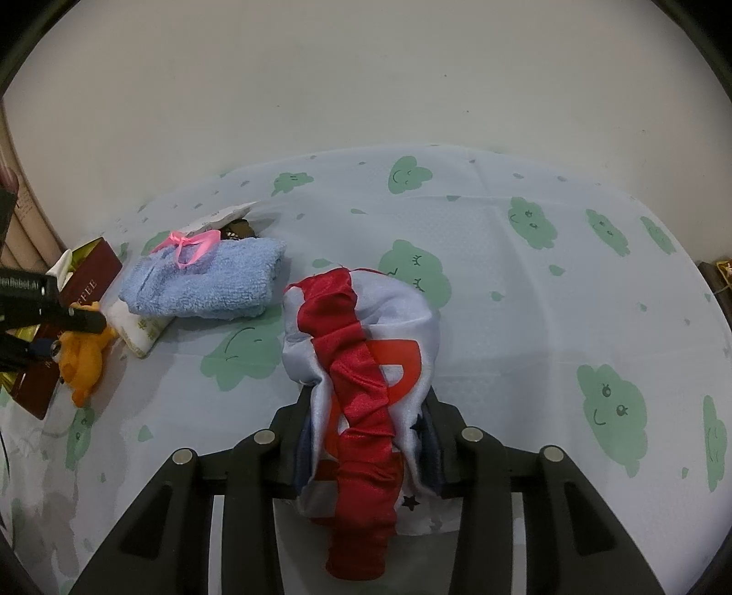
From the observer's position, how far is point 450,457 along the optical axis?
0.071 meters

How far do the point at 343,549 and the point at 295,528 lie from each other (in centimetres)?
3.3

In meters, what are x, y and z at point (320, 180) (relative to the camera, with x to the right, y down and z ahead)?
(-0.046, -0.139, 0.269)

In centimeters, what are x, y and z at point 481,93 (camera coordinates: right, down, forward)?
(13.1, -24.5, 22.4)

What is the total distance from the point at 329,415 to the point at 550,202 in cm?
25.7

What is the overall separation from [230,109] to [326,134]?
136mm

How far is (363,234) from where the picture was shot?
20.2cm

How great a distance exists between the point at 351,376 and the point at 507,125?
0.331m

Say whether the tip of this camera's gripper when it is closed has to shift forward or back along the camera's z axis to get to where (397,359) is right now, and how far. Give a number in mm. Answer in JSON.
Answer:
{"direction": "back", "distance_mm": 30}

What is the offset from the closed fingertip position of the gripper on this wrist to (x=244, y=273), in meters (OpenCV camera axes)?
(-0.068, -0.059, 0.017)

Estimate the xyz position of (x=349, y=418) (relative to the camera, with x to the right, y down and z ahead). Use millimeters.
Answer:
(-5, 34, 89)

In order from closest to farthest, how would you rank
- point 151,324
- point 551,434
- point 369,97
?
point 551,434
point 151,324
point 369,97

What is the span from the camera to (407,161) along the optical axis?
0.269m

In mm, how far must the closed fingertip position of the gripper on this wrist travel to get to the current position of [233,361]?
79

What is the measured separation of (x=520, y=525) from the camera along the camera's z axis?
7.5 cm

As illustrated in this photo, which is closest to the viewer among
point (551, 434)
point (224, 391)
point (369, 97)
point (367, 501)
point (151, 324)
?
point (367, 501)

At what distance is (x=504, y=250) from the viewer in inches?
6.85

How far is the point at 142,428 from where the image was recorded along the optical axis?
12.3 centimetres

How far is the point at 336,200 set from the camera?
0.784 feet

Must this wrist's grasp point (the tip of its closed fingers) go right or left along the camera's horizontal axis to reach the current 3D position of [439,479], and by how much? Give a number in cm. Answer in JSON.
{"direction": "right", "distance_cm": 1.9}

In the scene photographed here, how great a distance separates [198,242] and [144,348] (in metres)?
0.086

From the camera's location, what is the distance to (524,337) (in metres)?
0.131

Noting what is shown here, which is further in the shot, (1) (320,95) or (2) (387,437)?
(1) (320,95)

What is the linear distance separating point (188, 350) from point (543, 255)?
249mm

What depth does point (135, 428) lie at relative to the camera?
0.402 ft

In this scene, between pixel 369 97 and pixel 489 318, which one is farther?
pixel 369 97

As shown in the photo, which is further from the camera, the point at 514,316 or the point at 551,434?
the point at 514,316
